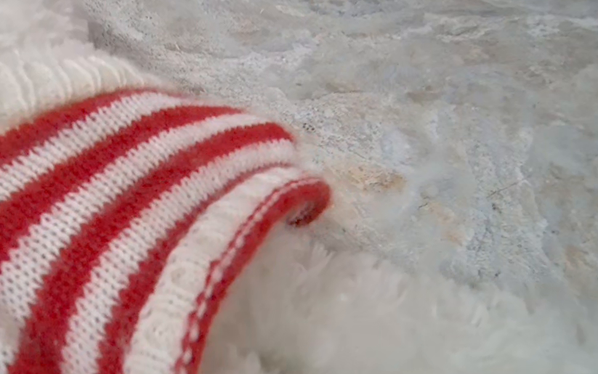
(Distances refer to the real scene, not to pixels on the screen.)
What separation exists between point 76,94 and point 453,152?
0.665 feet

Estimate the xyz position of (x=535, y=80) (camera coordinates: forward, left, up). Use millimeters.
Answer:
(324, -118, 51)

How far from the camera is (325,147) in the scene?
260 mm

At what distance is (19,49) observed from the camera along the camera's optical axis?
124 mm

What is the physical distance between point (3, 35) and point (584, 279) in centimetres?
24.6

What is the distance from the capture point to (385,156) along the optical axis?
26.6 centimetres

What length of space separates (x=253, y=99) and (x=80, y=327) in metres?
0.196

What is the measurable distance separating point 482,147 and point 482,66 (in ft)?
0.191

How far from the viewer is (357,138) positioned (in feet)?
0.880

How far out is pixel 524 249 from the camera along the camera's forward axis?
253 mm

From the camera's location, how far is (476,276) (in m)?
0.238

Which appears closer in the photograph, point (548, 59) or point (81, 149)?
point (81, 149)

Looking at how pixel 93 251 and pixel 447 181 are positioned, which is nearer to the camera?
pixel 93 251

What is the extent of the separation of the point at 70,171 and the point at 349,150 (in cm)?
17.5

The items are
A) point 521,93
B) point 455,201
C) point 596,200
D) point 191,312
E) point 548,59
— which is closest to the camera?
point 191,312

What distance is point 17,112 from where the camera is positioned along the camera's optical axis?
0.110m

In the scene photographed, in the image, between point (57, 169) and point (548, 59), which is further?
point (548, 59)

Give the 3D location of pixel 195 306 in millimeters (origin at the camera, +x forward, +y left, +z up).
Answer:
(92, 20, -22)

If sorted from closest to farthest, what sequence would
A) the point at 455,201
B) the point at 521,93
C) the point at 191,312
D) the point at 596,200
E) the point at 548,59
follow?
the point at 191,312
the point at 455,201
the point at 596,200
the point at 521,93
the point at 548,59

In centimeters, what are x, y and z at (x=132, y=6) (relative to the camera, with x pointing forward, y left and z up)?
(28.9, 10.1, 10.2)

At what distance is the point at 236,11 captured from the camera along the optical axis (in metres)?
0.306

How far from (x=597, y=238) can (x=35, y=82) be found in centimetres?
24.8

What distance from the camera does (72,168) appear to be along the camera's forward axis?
105mm
